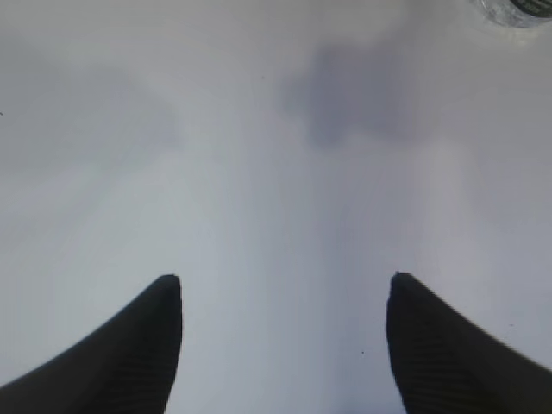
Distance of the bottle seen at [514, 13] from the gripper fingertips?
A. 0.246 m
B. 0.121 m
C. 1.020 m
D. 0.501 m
A.
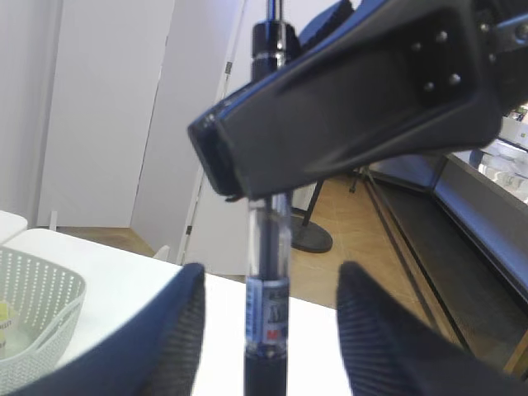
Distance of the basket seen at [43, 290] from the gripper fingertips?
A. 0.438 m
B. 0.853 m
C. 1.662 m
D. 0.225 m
A.
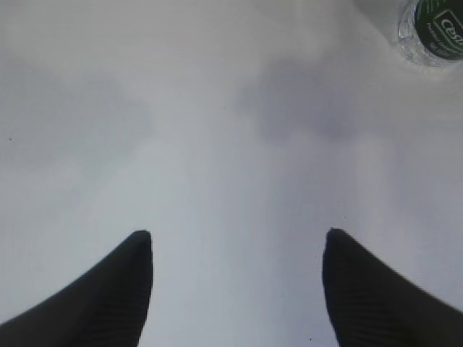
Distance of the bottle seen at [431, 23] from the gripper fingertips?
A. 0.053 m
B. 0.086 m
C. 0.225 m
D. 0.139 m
C.
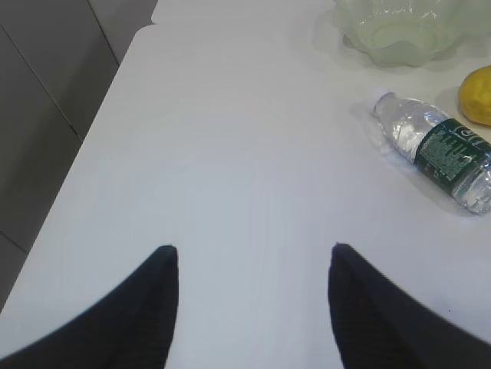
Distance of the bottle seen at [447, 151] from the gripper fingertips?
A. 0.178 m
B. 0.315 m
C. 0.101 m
B.
